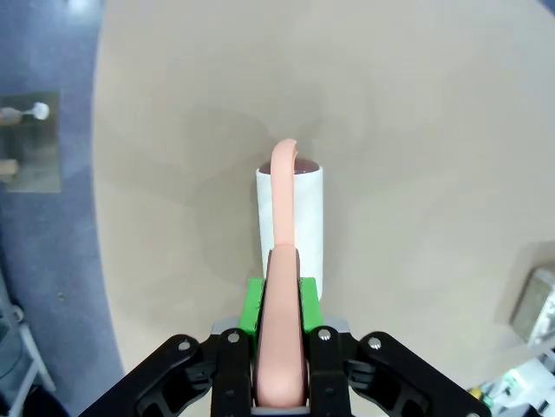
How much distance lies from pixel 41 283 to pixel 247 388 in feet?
4.420

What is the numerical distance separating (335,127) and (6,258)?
138.4 centimetres

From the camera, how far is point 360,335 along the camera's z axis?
30.5 cm

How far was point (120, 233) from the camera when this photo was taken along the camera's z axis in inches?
8.87

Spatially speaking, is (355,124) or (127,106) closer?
(127,106)

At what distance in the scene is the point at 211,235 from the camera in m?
0.241

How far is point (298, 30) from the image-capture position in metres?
0.205

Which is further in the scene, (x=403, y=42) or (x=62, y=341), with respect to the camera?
(x=62, y=341)

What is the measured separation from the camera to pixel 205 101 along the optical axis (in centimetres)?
20.9

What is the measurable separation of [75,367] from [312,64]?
1608 millimetres

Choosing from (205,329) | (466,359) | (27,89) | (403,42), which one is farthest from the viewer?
(27,89)

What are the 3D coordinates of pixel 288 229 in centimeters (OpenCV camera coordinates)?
(0.6, 0.9, 16.4)

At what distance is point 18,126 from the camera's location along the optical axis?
815 millimetres

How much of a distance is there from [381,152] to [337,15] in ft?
0.381

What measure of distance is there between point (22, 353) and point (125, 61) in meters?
1.533

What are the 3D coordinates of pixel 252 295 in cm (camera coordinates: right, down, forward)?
(-1.0, 3.6, 13.4)

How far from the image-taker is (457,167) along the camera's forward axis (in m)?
0.267

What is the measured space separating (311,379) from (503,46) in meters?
0.357

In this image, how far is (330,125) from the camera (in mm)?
232

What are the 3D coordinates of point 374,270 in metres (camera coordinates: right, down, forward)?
(0.091, 0.053, 0.281)

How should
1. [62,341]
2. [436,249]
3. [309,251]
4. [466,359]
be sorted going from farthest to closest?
[62,341] → [466,359] → [436,249] → [309,251]

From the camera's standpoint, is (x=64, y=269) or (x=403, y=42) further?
(x=64, y=269)

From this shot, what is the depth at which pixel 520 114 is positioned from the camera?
265 millimetres
